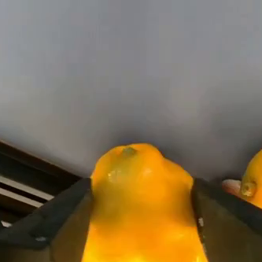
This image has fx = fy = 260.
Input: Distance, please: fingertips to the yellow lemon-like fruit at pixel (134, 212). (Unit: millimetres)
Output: About 18 millimetres
